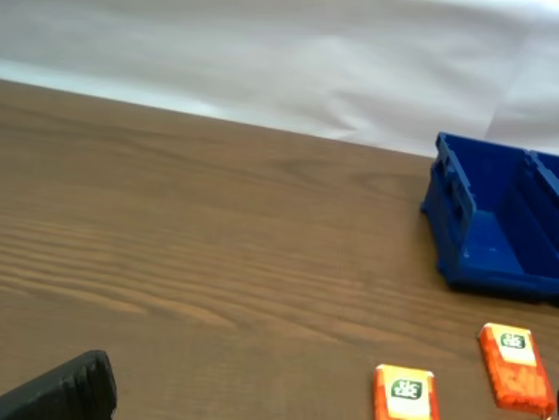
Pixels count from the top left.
Prompt: Estimate depth: the point at (113, 204).
(A) 4.5 inches (B) 8.8 inches (C) 17.1 inches
Response: C

Prompt: Tell me the distance from the viewpoint to the point at (125, 69).
(A) 2.3 inches (B) 10.9 inches (C) 23.4 inches (D) 5.0 inches
Response: C

Prompt: How far apart, point to point, are the point at (125, 69) and the point at (113, 204)?
(A) 9.3 inches (B) 4.9 inches (C) 17.6 inches
Response: A

Prompt: Which one is closer up, the point at (114, 147) or the point at (248, 328)?
(A) the point at (114, 147) (B) the point at (248, 328)
Response: B

Prompt: Estimate depth: the point at (480, 336).
(A) 13.6 inches (B) 7.7 inches
Response: A

